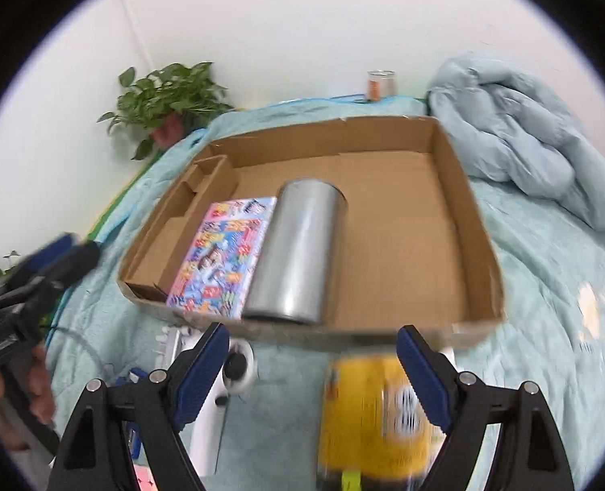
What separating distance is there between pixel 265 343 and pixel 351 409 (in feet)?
0.476

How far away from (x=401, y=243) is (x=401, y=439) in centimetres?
22.1

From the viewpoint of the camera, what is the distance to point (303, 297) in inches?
7.54

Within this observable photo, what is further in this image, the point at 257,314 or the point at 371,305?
the point at 371,305

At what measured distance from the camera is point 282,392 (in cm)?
21.7

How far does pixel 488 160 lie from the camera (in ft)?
1.001

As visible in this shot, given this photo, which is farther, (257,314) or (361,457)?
(257,314)

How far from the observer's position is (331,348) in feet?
0.743

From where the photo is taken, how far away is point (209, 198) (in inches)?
14.61

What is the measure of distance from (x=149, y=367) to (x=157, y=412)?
295 mm

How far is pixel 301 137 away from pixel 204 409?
45.7 centimetres

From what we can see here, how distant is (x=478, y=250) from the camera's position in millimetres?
203

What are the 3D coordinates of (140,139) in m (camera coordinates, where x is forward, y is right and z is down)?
(0.792, -0.668, -0.441)

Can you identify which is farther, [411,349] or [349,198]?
[349,198]

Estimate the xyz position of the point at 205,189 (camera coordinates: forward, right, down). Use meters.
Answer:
(0.362, -0.153, -0.089)

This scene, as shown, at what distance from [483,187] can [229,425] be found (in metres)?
0.488

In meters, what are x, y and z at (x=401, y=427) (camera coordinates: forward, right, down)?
(0.112, 0.059, 0.110)

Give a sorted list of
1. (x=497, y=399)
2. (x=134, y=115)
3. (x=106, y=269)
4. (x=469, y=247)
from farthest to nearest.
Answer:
(x=134, y=115) → (x=106, y=269) → (x=469, y=247) → (x=497, y=399)

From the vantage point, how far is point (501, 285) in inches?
5.94

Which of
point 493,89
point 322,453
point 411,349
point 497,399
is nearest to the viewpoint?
point 497,399

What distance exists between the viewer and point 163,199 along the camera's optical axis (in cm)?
37.2

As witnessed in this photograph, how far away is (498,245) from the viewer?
9.75 inches

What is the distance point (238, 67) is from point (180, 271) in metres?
0.823
